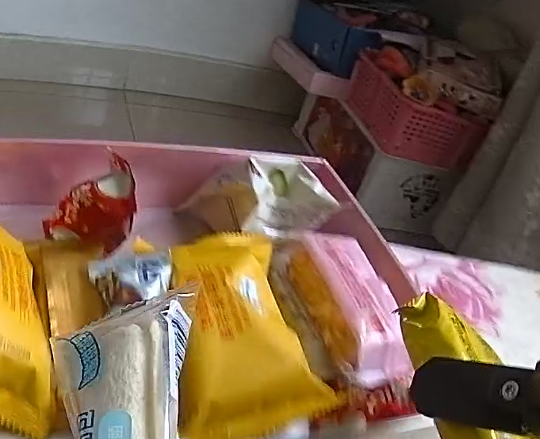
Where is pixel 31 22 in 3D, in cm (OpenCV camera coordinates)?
(-43.6, -39.7, 103.6)

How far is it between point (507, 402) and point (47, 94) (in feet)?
3.60

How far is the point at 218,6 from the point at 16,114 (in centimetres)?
45.2

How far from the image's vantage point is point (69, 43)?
108.3 cm

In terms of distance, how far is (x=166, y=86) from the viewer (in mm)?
1206

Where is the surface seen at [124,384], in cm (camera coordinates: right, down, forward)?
(-3.6, 4.1, 14.0)

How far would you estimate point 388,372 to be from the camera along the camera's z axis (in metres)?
0.26

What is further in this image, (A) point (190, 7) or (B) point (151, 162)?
(A) point (190, 7)

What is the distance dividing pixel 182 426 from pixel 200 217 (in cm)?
16.2

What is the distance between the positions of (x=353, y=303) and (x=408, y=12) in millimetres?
885

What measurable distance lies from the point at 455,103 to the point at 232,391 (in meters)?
0.80

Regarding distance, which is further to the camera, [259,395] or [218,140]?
[218,140]

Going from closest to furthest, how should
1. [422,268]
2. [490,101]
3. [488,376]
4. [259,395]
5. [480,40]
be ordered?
[488,376]
[259,395]
[422,268]
[490,101]
[480,40]

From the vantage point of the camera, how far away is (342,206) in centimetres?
36.7

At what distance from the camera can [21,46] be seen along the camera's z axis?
1.05m

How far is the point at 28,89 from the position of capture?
106.5 cm

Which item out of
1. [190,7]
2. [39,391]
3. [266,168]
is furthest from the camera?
[190,7]

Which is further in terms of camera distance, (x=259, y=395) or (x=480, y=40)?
(x=480, y=40)

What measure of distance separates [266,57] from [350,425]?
3.641ft

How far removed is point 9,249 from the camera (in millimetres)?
239

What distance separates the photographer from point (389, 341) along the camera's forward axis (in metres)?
0.27

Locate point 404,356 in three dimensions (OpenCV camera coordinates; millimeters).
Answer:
(66, 62, 273)

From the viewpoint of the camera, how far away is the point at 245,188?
0.32 metres
